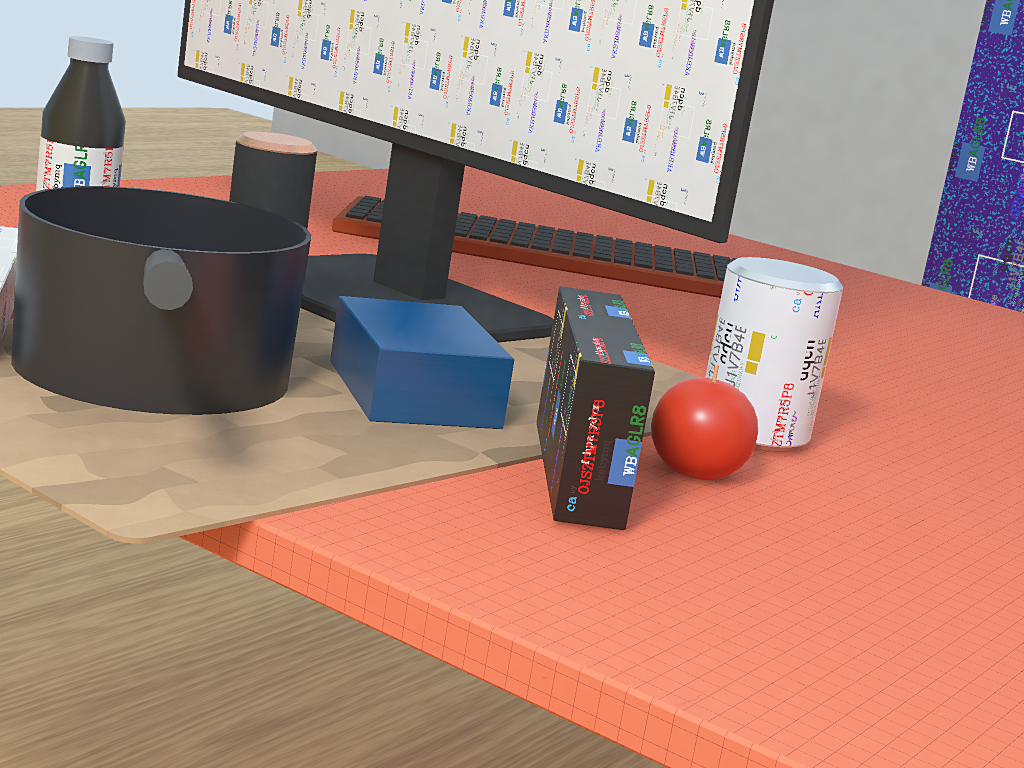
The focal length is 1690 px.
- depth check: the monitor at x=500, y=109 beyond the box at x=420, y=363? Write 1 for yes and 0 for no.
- 1
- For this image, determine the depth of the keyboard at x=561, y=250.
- Roughly 153.0cm
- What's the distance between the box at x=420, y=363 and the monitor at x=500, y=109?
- Roughly 26.7cm
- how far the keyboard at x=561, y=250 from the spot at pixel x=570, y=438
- Roughly 67.7cm
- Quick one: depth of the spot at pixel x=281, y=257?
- Roughly 96.4cm
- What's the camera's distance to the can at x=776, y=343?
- Roughly 104.7cm
